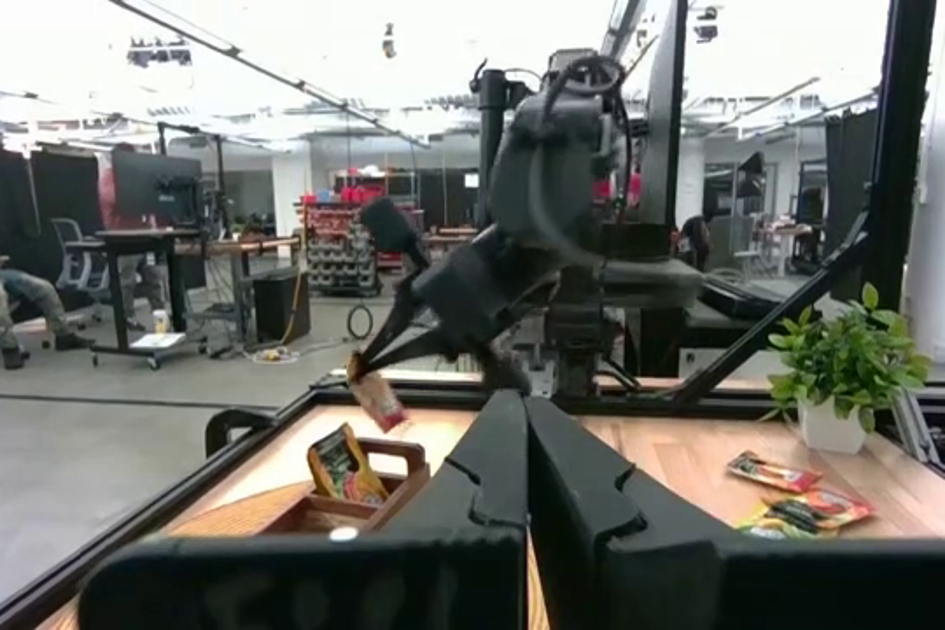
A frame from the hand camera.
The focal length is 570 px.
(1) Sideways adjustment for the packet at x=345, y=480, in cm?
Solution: Probably 12.7cm to the left.
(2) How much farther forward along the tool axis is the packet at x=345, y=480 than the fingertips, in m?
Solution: 0.322m from the fingertips.
